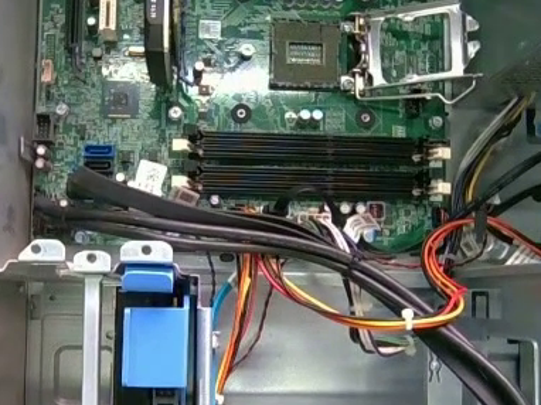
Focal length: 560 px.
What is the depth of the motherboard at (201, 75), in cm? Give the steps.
True span ≈ 23.7 cm
Edge pixels: (38, 67), (442, 87)
Apparent span = √((442 − 38)² + (87 − 67)²) = 404 px
Depth = focal length × true span / apparent span = 560 × 23.7 / 404 = 32.9 cm
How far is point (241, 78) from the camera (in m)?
0.332
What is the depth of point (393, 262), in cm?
33.2
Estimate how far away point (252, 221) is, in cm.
26.4
